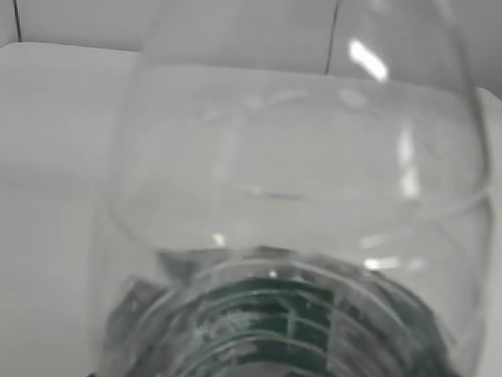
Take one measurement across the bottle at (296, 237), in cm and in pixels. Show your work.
Actual size ≈ 25.1 cm
Edge pixels: (93, 237), (489, 237)
Size in the image = 489 − 93 = 396 px
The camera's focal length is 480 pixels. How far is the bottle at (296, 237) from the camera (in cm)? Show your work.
Distance = focal length × actual size ÷ size in the image = 480 × 25.1 ÷ 396 = 30.4 cm
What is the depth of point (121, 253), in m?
0.27
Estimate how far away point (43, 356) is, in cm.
20.1
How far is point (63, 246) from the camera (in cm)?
27.0
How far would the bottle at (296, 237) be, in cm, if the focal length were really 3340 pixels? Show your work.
Distance = focal length × actual size ÷ size in the image = 3340 × 25.1 ÷ 396 = 211.7 cm
